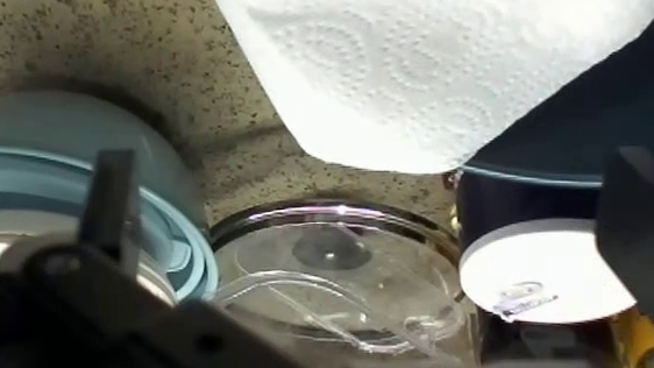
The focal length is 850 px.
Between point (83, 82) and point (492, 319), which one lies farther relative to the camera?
point (83, 82)

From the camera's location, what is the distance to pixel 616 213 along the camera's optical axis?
0.165 m

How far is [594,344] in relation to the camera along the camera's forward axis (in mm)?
469

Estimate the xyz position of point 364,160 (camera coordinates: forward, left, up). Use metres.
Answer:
(0.367, -0.015, 0.011)

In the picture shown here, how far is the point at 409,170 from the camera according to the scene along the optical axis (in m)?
0.370

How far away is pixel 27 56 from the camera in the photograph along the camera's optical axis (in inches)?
20.30

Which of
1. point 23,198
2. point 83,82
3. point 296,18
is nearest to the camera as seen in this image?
point 296,18

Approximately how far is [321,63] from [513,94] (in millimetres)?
89

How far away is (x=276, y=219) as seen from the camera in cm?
53.7

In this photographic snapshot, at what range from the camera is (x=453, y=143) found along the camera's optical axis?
0.354m

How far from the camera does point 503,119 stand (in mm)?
355

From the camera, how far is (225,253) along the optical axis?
55.8 centimetres

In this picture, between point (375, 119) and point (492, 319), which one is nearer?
point (375, 119)

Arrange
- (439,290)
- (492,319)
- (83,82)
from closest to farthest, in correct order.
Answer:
1. (492,319)
2. (83,82)
3. (439,290)

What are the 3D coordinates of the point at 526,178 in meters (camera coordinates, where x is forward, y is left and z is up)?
(0.371, -0.082, 0.003)

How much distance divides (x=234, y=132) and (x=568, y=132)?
24.3 cm

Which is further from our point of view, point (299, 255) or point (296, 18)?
point (299, 255)

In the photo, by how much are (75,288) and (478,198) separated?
0.326m

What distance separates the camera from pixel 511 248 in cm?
40.7

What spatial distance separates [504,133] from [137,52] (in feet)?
0.772

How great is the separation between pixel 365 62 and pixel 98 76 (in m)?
0.276

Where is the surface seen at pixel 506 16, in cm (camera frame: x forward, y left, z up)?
(30.0, -6.1, 5.8)

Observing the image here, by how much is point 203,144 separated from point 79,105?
11.0cm
